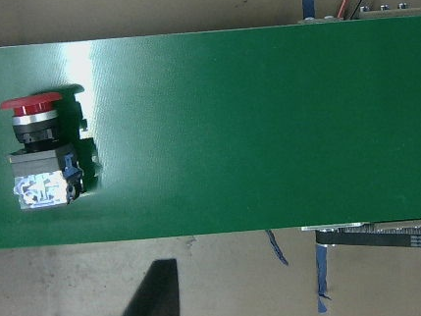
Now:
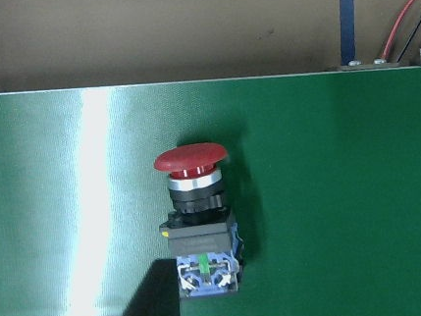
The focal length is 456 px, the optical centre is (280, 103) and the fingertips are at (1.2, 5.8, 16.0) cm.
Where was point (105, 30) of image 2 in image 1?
[107, 0]
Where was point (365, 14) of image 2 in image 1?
out of view
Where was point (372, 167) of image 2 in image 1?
[320, 99]
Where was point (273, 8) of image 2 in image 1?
out of view
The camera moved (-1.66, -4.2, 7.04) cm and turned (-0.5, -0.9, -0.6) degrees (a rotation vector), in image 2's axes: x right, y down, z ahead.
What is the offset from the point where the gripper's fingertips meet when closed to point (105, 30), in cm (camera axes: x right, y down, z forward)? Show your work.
Match in image 1: (107, 0)
Lens distortion: small
Without the rotation = (107, 0) rotated by (0.5, 0.9, 0.6) degrees = (116, -5)
Disparity in y = -5 − 30 = -35 px
Pixels from centre = -5 − 103 = -108 px
Depth = (focal length × move down − pixels from centre × move ahead) ÷ disparity = (456 × (-4.2) − (-108) × 7.04) ÷ (-35) = (-1915.2 − (-760.32)) ÷ (-35) = -1154.88 ÷ (-35) = 33.0 cm
Right of the camera = (x − centre x) × depth ÷ focal length = (105 − 280) × 33.0 ÷ 456 = -12.7 cm
Down from the camera = (y − centre y) × depth ÷ focal length = (30 − 103) × 33.0 ÷ 456 = -5.3 cm
From the fingertips = (right, down, depth) − fingertips = (-12.7, -5.3, 33.0) − (1.2, 5.8, 16.0) = (-13.9, -11.1, 17.0) cm
If I closed now, would that point be between the fingertips? no
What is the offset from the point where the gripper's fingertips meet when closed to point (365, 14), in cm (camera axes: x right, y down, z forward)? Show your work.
Match in image 1: out of view, so can't triangulate
Depth by eye ≈ 32.8 cm
Right of the camera = (x − centre x) × depth ÷ focal length = (365 − 280) × 32.8 ÷ 456 = 6.1 cm
Down from the camera = (y − centre y) × depth ÷ focal length = (14 − 103) × 32.8 ÷ 456 = -6.4 cm
From the fingertips = (right, down, depth) − fingertips = (6.1, -6.4, 32.8) − (1.2, 5.8, 16.0) = (4.9, -12.2, 16.8) cm
If I closed now, would that point be between the fingertips? no
